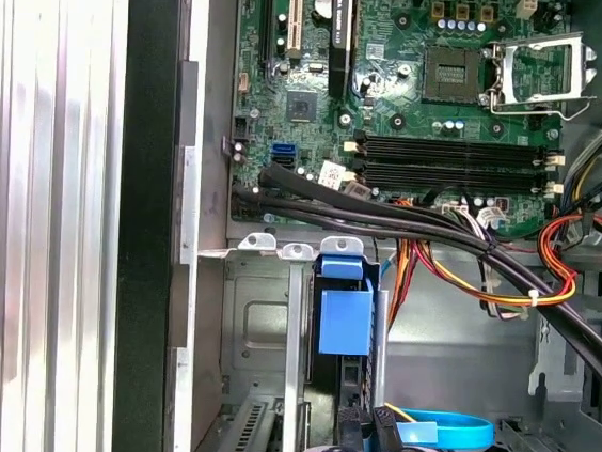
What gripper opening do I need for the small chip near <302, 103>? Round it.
2cm
